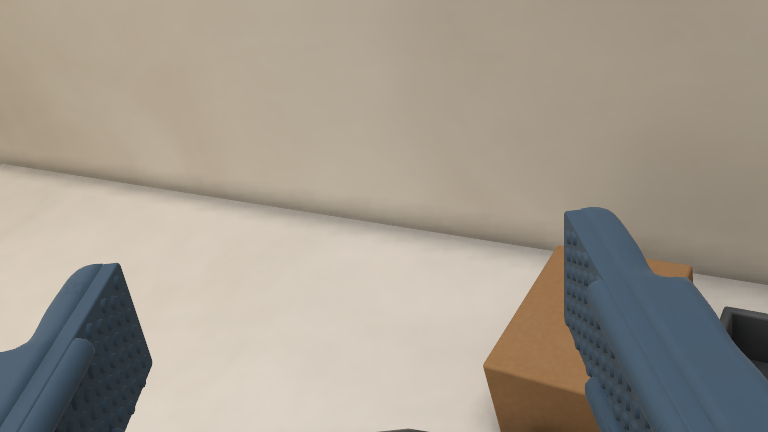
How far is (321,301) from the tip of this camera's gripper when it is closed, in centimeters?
68.4

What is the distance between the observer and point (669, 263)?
600 mm

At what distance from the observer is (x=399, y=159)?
843 mm

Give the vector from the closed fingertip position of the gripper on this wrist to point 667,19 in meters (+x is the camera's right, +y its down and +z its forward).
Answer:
(0.238, -0.176, 0.417)

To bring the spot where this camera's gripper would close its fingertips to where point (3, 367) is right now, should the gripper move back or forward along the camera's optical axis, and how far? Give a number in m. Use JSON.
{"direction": "back", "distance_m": 0.036}

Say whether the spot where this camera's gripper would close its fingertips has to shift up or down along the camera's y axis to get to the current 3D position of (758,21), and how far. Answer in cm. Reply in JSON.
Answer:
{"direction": "up", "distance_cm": 16.4}

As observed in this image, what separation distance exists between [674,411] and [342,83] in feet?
2.463

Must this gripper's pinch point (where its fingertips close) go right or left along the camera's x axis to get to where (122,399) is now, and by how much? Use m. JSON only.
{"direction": "left", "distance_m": 0.046}

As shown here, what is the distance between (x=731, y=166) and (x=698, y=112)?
0.059 metres

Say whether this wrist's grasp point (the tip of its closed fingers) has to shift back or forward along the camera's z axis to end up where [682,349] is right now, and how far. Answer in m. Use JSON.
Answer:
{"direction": "back", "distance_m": 0.052}

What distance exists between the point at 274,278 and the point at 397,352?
23.5 cm

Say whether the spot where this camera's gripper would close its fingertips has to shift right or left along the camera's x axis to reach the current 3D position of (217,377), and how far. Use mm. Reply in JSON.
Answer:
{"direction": "left", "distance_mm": 174}

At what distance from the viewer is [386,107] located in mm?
804

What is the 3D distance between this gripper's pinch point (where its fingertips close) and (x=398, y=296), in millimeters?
650

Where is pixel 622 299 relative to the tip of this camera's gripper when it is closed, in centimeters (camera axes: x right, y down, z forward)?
(4.8, -0.2, -3.8)

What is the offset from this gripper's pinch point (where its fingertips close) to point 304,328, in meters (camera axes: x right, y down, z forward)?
(-0.082, 0.111, 0.643)

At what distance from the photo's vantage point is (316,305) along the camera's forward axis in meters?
0.829

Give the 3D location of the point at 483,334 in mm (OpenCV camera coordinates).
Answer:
(101, 120, 718)

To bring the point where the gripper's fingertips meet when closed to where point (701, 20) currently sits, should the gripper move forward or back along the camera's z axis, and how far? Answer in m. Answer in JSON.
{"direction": "forward", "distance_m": 0.403}

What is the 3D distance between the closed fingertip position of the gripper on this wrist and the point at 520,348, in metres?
0.435
